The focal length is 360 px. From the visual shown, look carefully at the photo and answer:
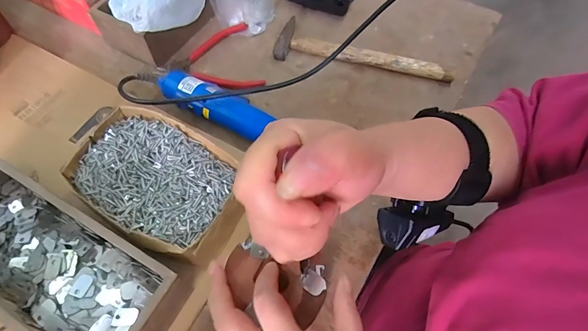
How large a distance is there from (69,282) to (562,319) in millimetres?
361

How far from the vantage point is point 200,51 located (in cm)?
50.8

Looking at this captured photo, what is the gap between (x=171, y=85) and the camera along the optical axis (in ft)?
1.476

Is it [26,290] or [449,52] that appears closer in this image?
[26,290]

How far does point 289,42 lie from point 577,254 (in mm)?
419

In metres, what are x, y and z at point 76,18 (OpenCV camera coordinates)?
(-0.333, -0.223, 0.532)

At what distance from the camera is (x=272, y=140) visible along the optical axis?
16.6 cm

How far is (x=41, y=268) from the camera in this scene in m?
0.324

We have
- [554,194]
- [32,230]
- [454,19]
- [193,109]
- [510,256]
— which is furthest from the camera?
[454,19]

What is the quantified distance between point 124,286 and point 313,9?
46.5cm

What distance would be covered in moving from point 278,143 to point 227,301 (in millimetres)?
137

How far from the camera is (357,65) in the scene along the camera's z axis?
0.503 m

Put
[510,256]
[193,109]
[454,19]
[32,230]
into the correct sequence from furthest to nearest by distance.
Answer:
[454,19] > [193,109] > [32,230] > [510,256]

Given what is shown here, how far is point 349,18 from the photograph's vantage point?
56.2 centimetres

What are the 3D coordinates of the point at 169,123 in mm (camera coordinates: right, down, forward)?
(-138, -47, 387)

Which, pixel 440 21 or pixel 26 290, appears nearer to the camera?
pixel 26 290

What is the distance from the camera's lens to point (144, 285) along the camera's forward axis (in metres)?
0.308

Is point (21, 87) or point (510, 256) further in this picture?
point (21, 87)

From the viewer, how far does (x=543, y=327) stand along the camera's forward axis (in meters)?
0.181

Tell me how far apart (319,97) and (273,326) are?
0.321 meters

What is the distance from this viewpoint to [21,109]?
0.454 m

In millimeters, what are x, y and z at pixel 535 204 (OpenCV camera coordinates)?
(157, 25, 238)

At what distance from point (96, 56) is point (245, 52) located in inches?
8.68
